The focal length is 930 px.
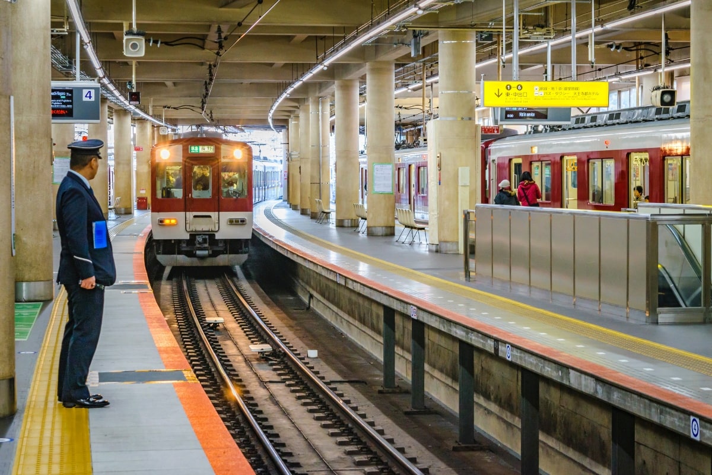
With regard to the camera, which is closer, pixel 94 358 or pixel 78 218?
pixel 78 218

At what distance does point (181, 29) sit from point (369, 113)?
6.00 m

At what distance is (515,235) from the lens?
44.6ft

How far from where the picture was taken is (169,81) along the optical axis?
125 feet

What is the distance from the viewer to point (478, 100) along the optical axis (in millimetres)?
43031

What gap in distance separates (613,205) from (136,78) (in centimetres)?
2048

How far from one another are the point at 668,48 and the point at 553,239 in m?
14.8

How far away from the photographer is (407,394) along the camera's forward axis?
13.0 meters

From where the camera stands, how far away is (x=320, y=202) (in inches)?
1468

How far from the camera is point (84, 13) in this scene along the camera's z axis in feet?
69.7

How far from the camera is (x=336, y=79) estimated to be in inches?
1265

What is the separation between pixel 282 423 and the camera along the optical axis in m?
11.2

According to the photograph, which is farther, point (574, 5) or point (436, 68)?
point (436, 68)

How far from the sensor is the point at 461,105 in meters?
20.2

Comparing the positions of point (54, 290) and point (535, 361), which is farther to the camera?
point (54, 290)

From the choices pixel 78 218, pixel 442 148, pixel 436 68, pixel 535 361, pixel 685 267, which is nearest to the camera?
pixel 78 218

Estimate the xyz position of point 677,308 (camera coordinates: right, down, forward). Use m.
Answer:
(3.52, 0.78, 10.25)

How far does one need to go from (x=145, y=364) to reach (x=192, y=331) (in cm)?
934

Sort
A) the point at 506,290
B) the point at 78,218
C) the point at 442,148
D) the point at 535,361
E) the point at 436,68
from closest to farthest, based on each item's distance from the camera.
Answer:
the point at 78,218
the point at 535,361
the point at 506,290
the point at 442,148
the point at 436,68

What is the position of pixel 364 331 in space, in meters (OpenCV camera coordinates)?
(0.15, 1.67, 16.61)

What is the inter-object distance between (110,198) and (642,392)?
203 feet

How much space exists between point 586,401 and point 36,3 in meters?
9.13

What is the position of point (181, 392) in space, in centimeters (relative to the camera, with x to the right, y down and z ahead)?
(-142, 126, 762)
